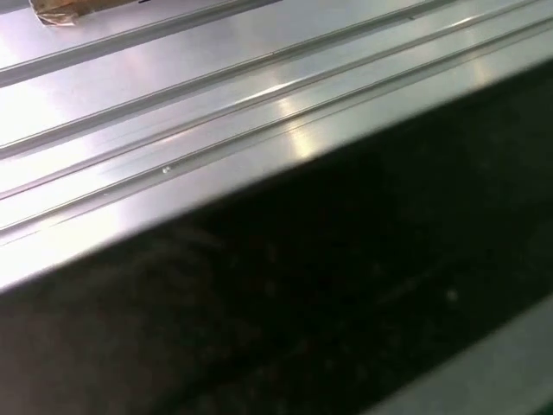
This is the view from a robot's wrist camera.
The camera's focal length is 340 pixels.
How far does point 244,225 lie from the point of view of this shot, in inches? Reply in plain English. Relative to the camera, point 244,225 sits at a depth of 7.2 in.
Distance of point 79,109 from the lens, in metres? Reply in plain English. The distance from the camera to point 79,109 is 0.185 m.
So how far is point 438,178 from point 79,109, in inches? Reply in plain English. Measured point to point, point 438,178 and point 79,109 are 8.2 in apart.
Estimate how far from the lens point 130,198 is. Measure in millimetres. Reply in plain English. Along the camera's viewing axis, point 130,198 is 186 mm out.
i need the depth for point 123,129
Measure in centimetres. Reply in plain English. Along the camera's viewing axis, point 123,129 is 18.9 cm out.
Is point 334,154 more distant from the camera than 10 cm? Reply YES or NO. YES.
